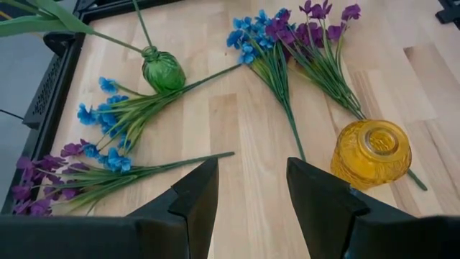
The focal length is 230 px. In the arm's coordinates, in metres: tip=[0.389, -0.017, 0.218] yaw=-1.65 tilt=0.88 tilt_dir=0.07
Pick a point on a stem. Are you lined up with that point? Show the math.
Stem: pixel (96, 33)
Going straight down, the gripper lands at: (269, 229)
Offset right in the image ≈ -0.192 m
Offset up in the image ≈ 0.211 m
Image right, in the arm's axes = (cos(yaw), sin(yaw)) = (cos(-1.65), sin(-1.65)) = (-0.079, -0.997)
Image up, in the arm's axes = (-sin(yaw), cos(yaw)) = (0.997, -0.079)
Move = offset right · image right + offset up · image up = -0.192 · (-0.079, -0.997) + 0.211 · (0.997, -0.079) = (0.226, 0.175) m
Goal = tip + move = (0.389, -0.017) + (0.226, 0.175) = (0.615, 0.158) m
Distance to move = √(0.226² + 0.175²) = 0.286 m
Lined up (within 0.02 m)? 0.286 ≥ 0.02, so no
